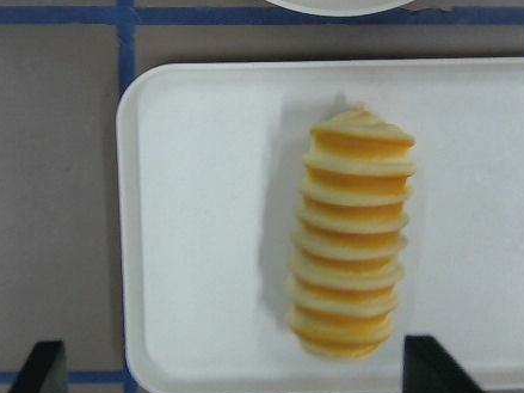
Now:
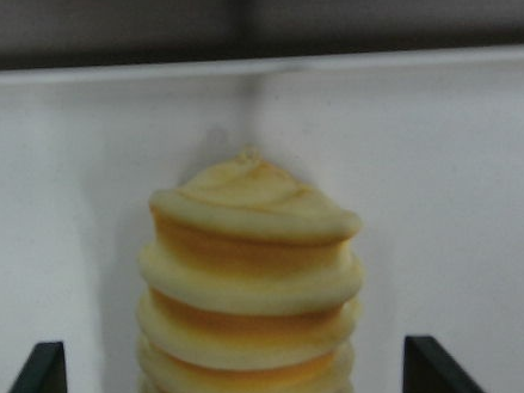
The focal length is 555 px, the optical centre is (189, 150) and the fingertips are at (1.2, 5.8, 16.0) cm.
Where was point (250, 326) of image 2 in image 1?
[366, 183]
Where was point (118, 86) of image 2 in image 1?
[296, 72]
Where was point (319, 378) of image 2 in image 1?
[394, 218]
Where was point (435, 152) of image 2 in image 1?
[447, 112]
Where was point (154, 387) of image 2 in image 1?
[306, 229]
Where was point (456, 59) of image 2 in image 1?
[458, 63]
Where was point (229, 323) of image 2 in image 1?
[356, 181]
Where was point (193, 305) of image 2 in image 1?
[339, 172]
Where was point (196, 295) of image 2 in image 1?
[340, 167]
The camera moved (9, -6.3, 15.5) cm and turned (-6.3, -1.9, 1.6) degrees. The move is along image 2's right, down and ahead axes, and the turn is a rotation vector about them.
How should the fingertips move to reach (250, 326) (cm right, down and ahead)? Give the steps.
In image 1: (366, 183)
Lens distortion: small
Without the rotation = (366, 183) rotated by (6.3, 1.9, -1.6) degrees = (387, 117)
Shift in y = 117 - 326 = -209 px
Pixels from centre = 117 - 150 = -33 px
Depth = (focal length * move down - pixels from centre * move ahead) / shift = (555 * (-6.3) - (-33) * 15.5) / (-209) = (-3496.5 - (-511.5)) / (-209) = -2985 / (-209) = 14.3 cm
Right of the camera = (x - centre x) * depth / focal length = (250 - 189) * 14.3 / 555 = 1.6 cm
Down from the camera = (y - centre y) * depth / focal length = (326 - 150) * 14.3 / 555 = 4.5 cm
From the fingertips = (right, down, depth) - fingertips = (1.6, 4.5, 14.3) - (1.2, 5.8, 16.0) = (0.4, -1.3, -1.7) cm
Would the fingertips close on that exact spot? maybe
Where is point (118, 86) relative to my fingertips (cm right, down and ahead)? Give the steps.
In image 1: (296, 72)
Lens distortion: small
Without the rotation = (296, 72) rotated by (6.3, 1.9, -1.6) degrees = (315, 4)
Shift in x = 315 - 118 = 197 px
Pixels from centre = 315 - 189 = 126 px
Depth = (focal length * move right - pixels from centre * move ahead) / shift = (555 * 9 - 126 * 15.5) / 197 = (4995 - 1953) / 197 = 3042 / 197 = 15.4 cm
Right of the camera = (x - centre x) * depth / focal length = (118 - 189) * 15.4 / 555 = -2.0 cm
Down from the camera = (y - centre y) * depth / focal length = (86 - 150) * 15.4 / 555 = -1.8 cm
From the fingertips = (right, down, depth) - fingertips = (-2.0, -1.8, 15.4) - (1.2, 5.8, 16.0) = (-3.2, -7.6, -0.6) cm
Would the fingertips close on that exact spot? no
